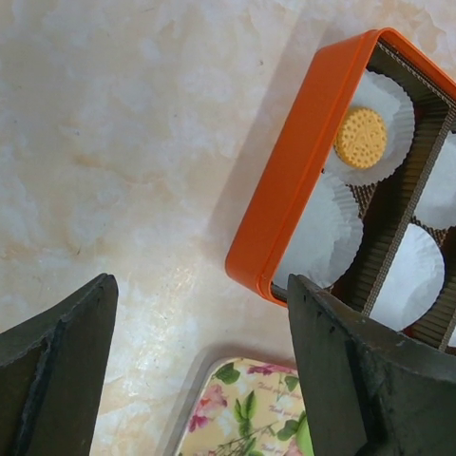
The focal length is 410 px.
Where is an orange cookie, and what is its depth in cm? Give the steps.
Position in the image: (363, 128)
Endpoints: (355, 167), (369, 109)
Size in the image = √((369 − 355)² + (167 − 109)²) = 60 px
Actual size ≈ 4.8 cm
Depth = focal length × actual size / size in the image = 410 × 4.8 / 60 = 32.8 cm
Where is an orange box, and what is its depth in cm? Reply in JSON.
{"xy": [376, 51], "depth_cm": 28.8}
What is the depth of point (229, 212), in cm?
31.3
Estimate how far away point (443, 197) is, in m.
0.376
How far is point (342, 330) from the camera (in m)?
0.092
